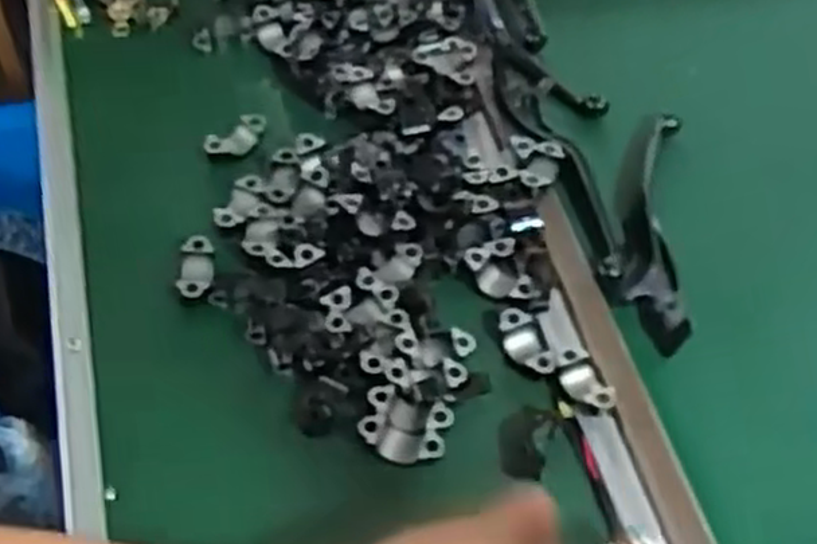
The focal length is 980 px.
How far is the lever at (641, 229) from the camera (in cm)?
59.0
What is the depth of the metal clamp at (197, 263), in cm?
56.4
